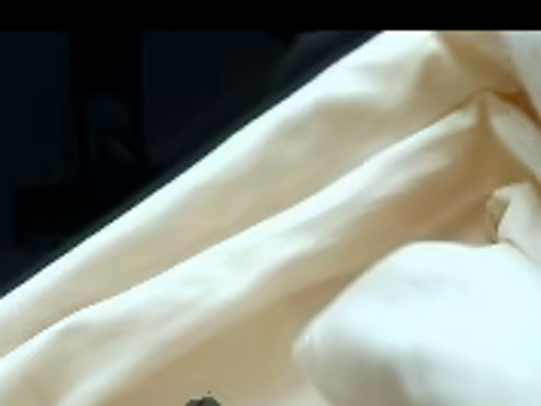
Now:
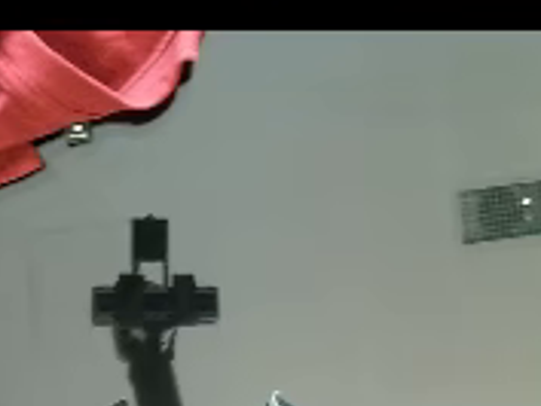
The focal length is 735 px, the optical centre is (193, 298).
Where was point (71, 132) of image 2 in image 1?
out of view
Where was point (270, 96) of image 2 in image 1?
out of view
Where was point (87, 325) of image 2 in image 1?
out of view
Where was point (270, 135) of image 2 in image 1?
out of view
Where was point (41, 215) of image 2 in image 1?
out of view
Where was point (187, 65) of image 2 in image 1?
out of view
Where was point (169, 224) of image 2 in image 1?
out of view
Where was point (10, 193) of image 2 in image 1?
out of view
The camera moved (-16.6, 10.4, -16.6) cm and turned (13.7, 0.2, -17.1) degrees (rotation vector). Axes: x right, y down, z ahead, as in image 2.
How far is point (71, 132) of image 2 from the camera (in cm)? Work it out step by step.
In image 1: out of view, so can't triangulate
Depth ≈ 43.1 cm
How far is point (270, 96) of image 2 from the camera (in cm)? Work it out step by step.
In image 1: out of view, so can't triangulate
Depth ≈ 43.6 cm
